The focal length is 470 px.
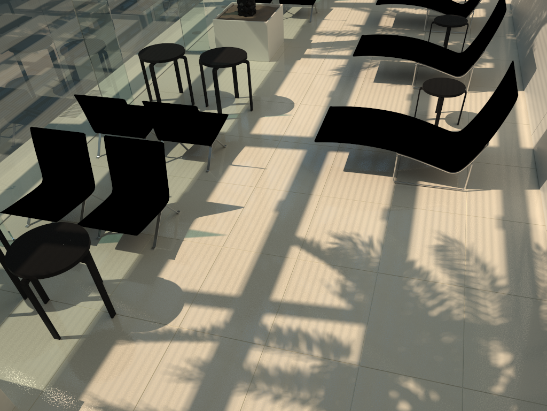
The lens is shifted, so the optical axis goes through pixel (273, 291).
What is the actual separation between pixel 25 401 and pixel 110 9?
5647mm

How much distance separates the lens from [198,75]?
8079 millimetres

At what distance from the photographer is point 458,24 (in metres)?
7.78

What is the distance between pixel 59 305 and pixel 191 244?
1440 millimetres

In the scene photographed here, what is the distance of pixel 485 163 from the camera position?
5839mm

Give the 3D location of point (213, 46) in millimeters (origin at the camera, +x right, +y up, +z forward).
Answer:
(-1163, 4754, 9015)

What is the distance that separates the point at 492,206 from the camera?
17.2 ft

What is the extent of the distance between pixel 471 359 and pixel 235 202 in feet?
10.2

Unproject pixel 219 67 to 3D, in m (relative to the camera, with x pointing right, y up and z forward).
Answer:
(-0.75, 3.09, 6.41)

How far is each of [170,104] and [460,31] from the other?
662 centimetres

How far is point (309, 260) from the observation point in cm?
477

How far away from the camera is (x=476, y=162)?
5.87m

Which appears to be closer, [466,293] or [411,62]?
[466,293]

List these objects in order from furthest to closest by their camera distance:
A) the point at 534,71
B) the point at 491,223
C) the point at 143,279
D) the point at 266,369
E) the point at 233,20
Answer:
the point at 233,20, the point at 534,71, the point at 491,223, the point at 143,279, the point at 266,369

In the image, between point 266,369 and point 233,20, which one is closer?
point 266,369

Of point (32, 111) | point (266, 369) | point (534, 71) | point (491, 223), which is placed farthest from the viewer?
point (534, 71)

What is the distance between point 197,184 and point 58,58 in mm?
2360

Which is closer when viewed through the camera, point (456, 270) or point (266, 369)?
point (266, 369)

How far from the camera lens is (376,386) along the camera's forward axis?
373 centimetres

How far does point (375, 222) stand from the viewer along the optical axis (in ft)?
16.9

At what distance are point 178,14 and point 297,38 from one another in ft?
7.50

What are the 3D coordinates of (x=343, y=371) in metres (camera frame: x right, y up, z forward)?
(0.58, -0.65, 3.84)

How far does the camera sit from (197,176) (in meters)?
5.92
